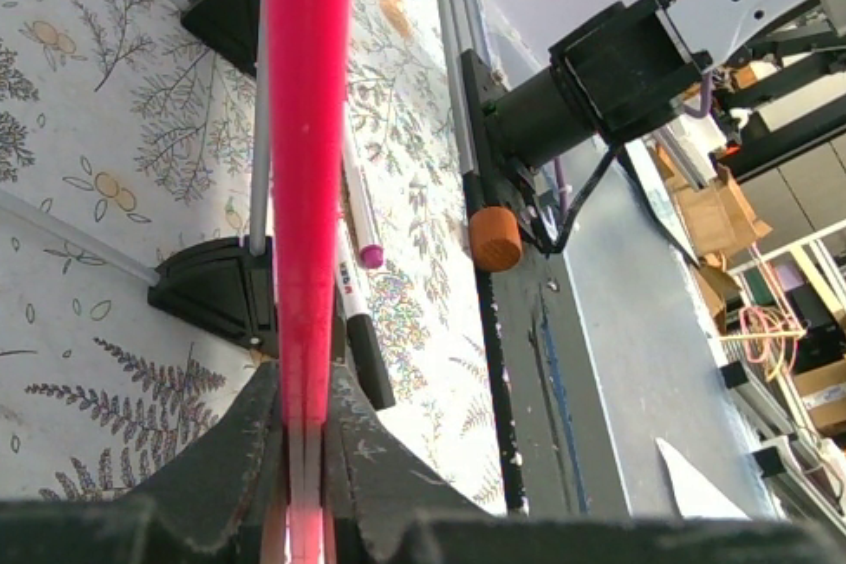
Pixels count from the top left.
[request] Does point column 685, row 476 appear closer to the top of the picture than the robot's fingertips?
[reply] No.
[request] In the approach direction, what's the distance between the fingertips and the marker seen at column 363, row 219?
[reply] 17.5 cm more.
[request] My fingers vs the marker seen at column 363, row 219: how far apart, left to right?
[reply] Approximately 2.6 cm right.
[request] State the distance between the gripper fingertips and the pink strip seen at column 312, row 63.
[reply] Approximately 10.0 cm.
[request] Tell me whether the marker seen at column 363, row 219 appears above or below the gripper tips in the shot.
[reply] The marker seen at column 363, row 219 appears above the gripper tips in the shot.
